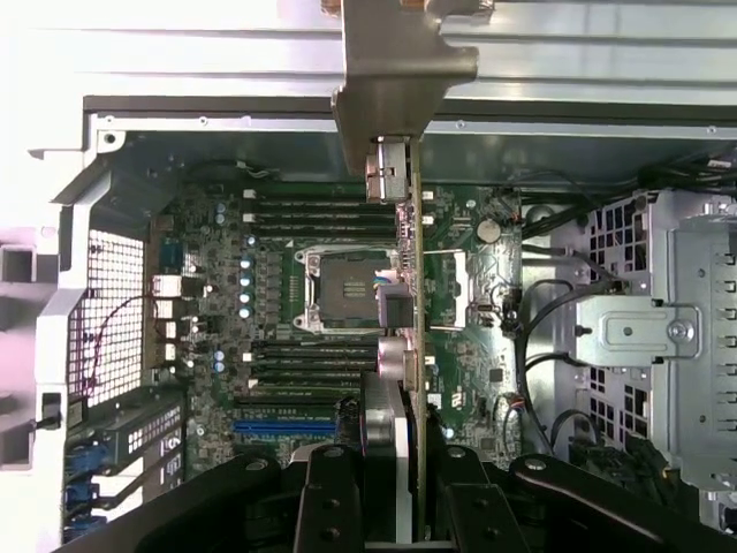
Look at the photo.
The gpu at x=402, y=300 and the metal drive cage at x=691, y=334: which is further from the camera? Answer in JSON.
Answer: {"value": "metal drive cage"}
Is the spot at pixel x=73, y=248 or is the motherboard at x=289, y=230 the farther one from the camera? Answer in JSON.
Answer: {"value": "motherboard at x=289, y=230"}
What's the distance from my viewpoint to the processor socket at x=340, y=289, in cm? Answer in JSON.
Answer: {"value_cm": 38.5}
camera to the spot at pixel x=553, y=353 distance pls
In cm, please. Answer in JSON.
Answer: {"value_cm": 39.6}
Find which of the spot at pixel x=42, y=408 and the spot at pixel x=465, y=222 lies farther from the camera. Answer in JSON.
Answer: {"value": "spot at pixel x=465, y=222"}
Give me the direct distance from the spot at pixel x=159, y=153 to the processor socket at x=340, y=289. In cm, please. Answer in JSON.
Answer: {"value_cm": 17.0}
